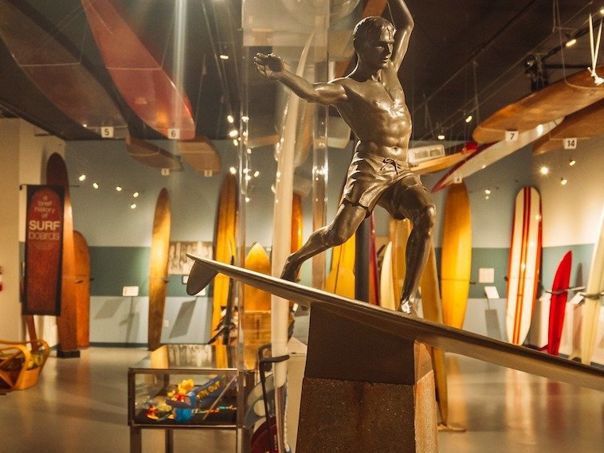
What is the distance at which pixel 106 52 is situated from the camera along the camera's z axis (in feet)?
17.5

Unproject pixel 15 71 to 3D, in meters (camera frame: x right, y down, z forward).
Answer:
(-3.27, -1.77, 7.26)

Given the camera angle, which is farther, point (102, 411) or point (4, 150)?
point (4, 150)

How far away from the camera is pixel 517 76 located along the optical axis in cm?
782

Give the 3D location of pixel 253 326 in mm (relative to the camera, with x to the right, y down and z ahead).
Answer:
(-438, 908, 5708)

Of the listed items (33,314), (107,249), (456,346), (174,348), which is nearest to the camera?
(456,346)

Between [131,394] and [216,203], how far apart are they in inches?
235

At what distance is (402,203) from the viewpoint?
1840 millimetres

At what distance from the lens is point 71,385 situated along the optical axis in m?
7.74

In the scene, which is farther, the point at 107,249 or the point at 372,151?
the point at 107,249

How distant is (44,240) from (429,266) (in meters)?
5.30

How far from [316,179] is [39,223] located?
5534 millimetres

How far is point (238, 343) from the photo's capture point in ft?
12.9

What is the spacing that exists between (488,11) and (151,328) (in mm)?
6078

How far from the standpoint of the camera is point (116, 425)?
5.77 m

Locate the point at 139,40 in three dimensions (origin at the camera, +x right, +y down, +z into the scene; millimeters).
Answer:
(-1353, -1551, 5308)

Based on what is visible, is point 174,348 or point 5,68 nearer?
point 174,348

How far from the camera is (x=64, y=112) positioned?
7278mm

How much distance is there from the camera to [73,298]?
31.3 feet

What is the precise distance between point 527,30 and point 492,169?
5374 mm

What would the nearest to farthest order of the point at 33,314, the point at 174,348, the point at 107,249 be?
the point at 174,348
the point at 33,314
the point at 107,249

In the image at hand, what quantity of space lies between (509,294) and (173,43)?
289 inches

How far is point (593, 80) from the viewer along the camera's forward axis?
496cm
